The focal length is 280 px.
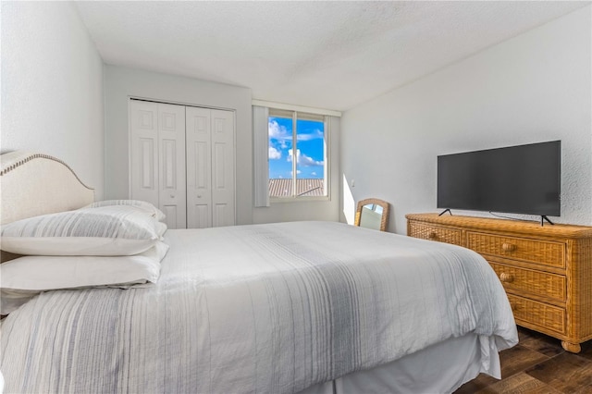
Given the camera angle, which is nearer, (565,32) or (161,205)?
(565,32)

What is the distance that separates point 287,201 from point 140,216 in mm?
3451

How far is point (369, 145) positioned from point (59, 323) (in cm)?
426

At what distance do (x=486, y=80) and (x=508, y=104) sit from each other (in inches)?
14.1

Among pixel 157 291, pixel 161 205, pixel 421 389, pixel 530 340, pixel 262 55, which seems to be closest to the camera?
pixel 157 291

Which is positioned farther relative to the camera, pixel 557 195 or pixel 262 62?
pixel 262 62

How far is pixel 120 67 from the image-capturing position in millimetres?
3240

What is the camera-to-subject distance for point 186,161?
3.62 m

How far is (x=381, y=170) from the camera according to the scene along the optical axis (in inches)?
164

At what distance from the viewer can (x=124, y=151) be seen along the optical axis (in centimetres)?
331

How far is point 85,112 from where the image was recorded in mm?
2432

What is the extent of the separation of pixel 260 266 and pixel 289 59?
8.53 ft

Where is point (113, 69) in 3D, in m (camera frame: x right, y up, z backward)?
(-2.13, 1.49, -3.21)

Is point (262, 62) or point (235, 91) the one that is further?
point (235, 91)

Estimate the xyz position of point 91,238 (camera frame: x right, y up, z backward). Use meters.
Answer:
(-0.68, -0.14, -0.91)

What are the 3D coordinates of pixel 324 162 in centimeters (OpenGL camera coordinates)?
(52, 64, -511)

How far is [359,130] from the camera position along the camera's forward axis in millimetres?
4645

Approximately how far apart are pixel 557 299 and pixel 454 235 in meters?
0.82

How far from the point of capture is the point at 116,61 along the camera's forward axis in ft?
10.2

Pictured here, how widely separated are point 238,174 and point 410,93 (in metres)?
2.58

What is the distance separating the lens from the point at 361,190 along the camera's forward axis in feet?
15.2

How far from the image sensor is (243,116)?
392 cm

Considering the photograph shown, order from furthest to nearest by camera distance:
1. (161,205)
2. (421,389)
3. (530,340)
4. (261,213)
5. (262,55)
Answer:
(261,213) → (161,205) → (262,55) → (530,340) → (421,389)
